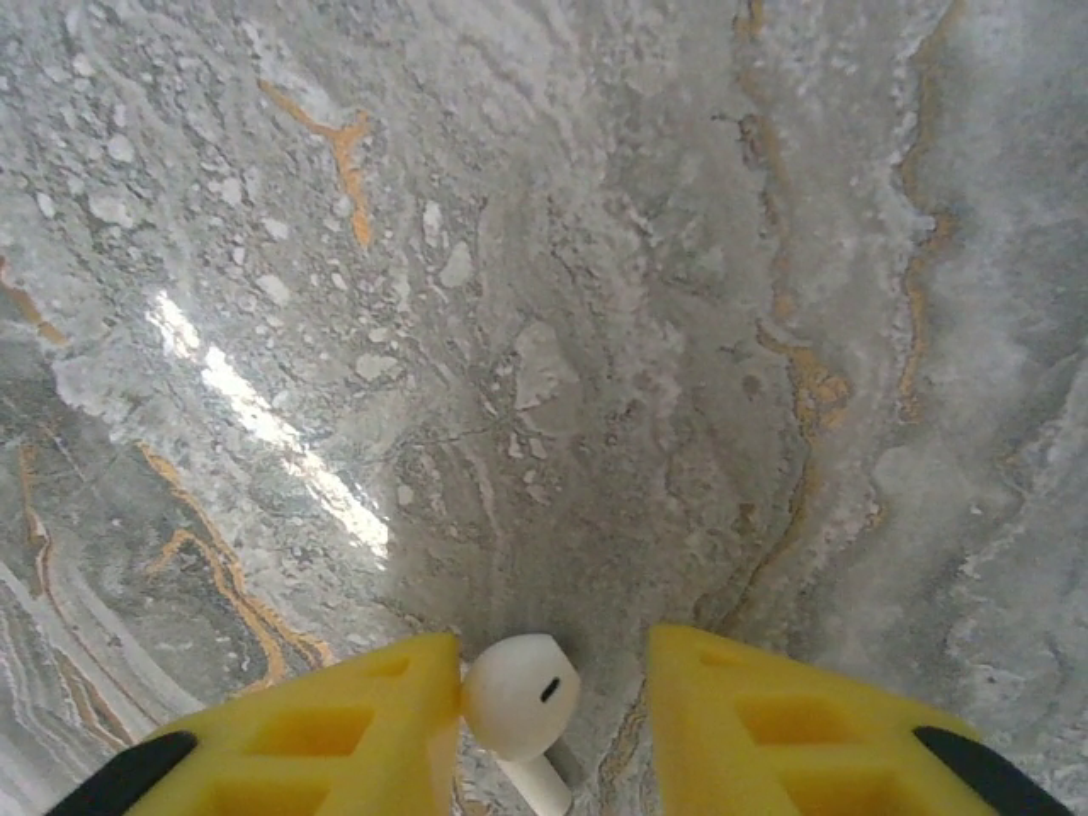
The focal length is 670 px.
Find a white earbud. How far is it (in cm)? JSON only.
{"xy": [522, 687], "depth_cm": 8.7}
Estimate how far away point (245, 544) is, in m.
0.10
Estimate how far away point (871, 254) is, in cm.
7.4
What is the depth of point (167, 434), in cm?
9.2
